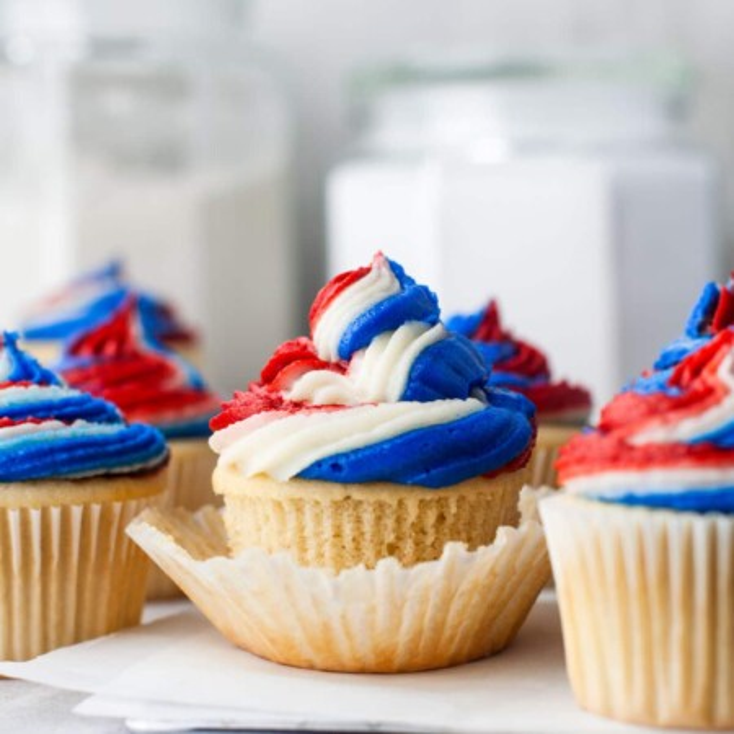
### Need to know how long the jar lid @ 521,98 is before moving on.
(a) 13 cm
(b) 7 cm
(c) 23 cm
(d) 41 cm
a

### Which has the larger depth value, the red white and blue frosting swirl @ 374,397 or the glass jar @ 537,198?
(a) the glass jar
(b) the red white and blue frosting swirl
a

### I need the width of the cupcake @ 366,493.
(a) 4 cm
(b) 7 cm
b

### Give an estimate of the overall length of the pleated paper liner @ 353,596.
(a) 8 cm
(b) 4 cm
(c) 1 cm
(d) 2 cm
a

